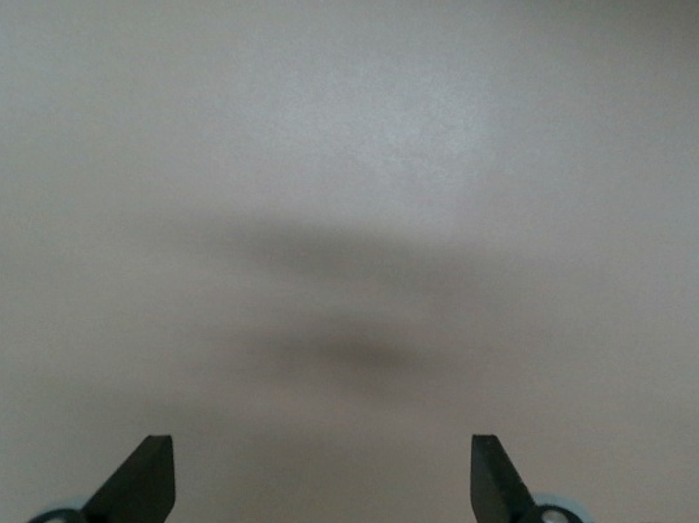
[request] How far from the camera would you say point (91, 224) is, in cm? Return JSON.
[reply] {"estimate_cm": 40.3}
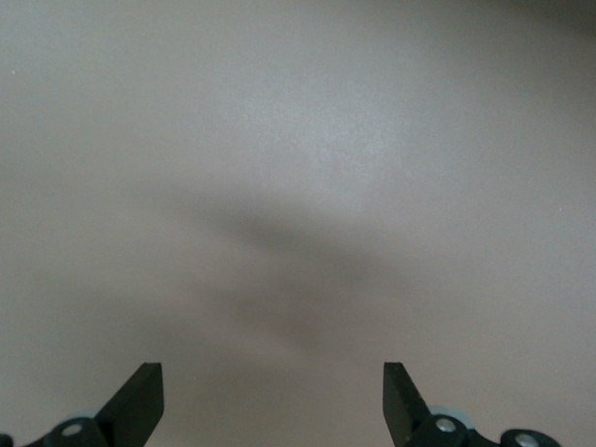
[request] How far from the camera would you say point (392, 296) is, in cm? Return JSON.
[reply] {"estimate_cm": 39.3}
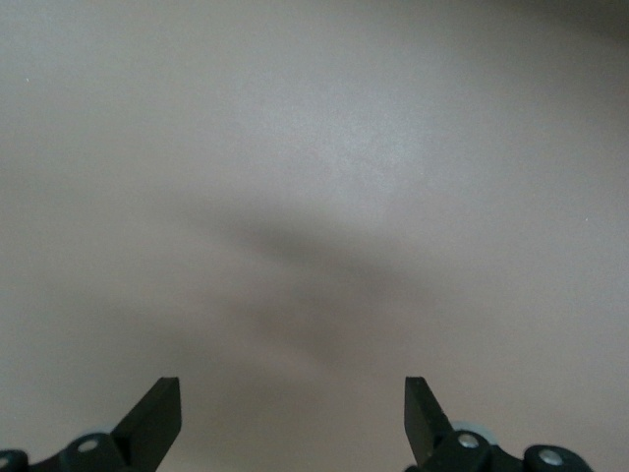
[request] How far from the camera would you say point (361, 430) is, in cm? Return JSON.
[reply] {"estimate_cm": 41.4}
